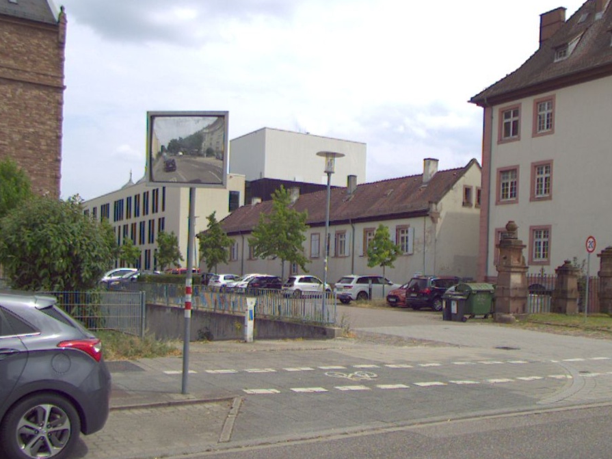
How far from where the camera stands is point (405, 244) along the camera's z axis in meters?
44.9

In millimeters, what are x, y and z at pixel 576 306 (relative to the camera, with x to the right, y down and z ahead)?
(11301, 3101, 28325)

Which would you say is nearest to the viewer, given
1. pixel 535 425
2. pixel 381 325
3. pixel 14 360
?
pixel 14 360

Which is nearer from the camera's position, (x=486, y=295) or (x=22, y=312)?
(x=22, y=312)

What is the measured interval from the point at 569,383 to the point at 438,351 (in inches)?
142

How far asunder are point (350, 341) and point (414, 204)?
1181 inches

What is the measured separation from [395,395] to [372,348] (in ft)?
16.3

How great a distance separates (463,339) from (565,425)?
954cm

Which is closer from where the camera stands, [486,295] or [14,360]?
[14,360]

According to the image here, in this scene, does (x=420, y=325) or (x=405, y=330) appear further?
(x=420, y=325)

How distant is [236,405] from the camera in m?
7.81

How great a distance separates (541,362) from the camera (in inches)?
497

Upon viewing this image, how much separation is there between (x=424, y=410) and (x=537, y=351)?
24.7 feet

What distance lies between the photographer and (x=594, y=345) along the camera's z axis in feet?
52.5

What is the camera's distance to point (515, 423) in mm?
7430

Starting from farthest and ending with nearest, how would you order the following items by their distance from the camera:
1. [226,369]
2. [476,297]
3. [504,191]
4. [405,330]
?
[504,191] → [476,297] → [405,330] → [226,369]

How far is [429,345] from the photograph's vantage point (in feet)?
48.4

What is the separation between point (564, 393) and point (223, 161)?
5548 millimetres

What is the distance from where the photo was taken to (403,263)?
148 feet

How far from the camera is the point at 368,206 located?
4898 centimetres

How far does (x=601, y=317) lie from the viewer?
24146 millimetres

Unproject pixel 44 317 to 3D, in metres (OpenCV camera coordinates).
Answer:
(-2.21, 0.72, 5.58)

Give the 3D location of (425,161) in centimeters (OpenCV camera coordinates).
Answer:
(824, -447, 4746)
